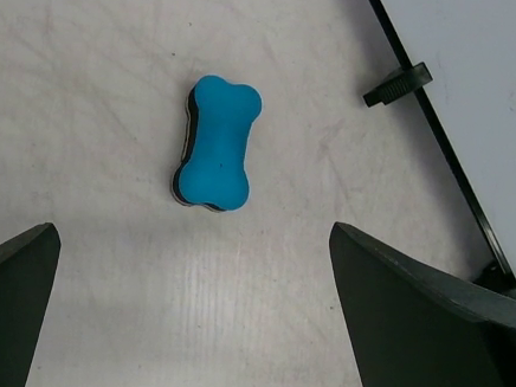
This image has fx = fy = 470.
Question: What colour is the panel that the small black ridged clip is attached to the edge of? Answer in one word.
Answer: White

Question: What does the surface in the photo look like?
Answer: Pale, smudged and flat

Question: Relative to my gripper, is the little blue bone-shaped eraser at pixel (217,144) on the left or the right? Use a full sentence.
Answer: Relative to the gripper, the little blue bone-shaped eraser at pixel (217,144) is on the right.

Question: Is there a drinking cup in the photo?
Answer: No, there isn't.

